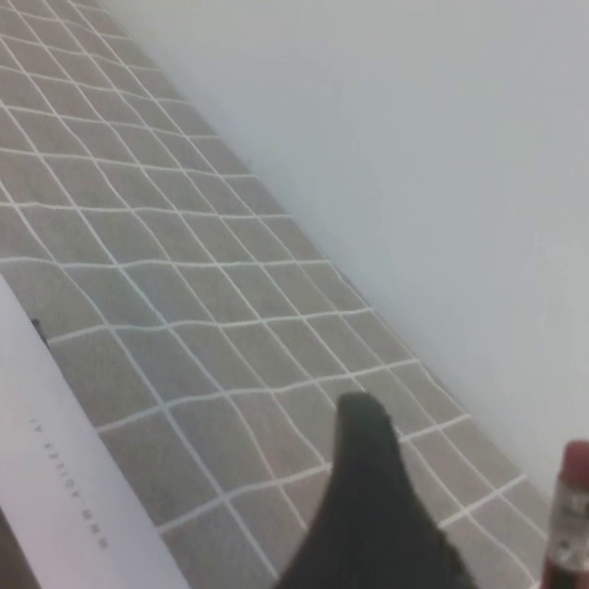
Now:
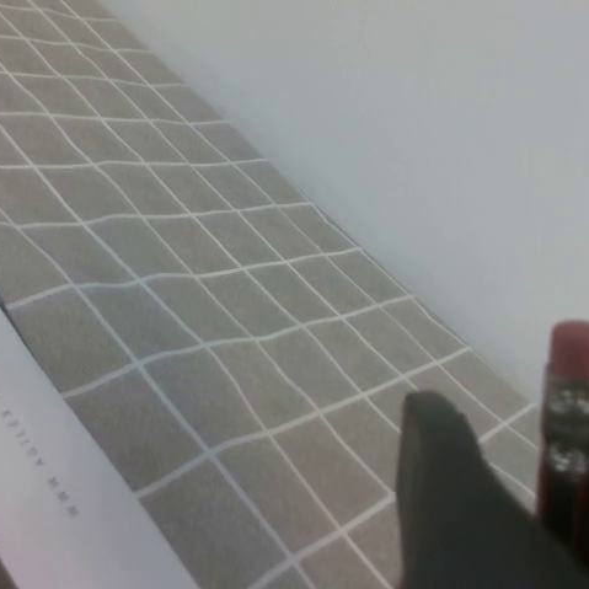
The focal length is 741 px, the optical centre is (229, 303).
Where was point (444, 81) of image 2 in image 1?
[464, 162]
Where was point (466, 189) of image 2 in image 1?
[477, 265]
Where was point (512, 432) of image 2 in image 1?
[503, 500]
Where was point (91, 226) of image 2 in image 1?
[126, 270]
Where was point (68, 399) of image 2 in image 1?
[101, 433]
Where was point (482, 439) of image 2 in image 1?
[474, 506]
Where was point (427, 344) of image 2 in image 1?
[429, 408]
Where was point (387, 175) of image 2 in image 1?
[403, 242]
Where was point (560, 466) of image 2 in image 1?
[563, 557]
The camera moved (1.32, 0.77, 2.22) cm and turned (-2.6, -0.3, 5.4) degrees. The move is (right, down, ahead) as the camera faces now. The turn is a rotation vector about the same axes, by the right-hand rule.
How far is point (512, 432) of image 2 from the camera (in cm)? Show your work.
In image 1: (503, 500)
Lens distortion: small
Corrected for the turn = (503, 500) rotated by (2.6, 0.3, -5.4) degrees = (520, 438)
Disparity in x = 520 - 512 = 8 px, too small to triangulate
Depth: about 38.7 cm
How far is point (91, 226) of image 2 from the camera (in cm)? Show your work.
In image 1: (126, 270)
Lens distortion: small
Corrected for the turn = (126, 270) rotated by (2.6, 0.3, -5.4) degrees = (125, 246)
Disparity in x = 125 - 91 = 34 px
Pixels from centre = 125 - 229 = -104 px
Depth = (focal length * move right - pixels from centre * move ahead) / disparity = (741 * 1.32 - (-104) * 2.22) / 34 = (978.12 - (-230.88)) / 34 = 1209 / 34 = 35.6 cm
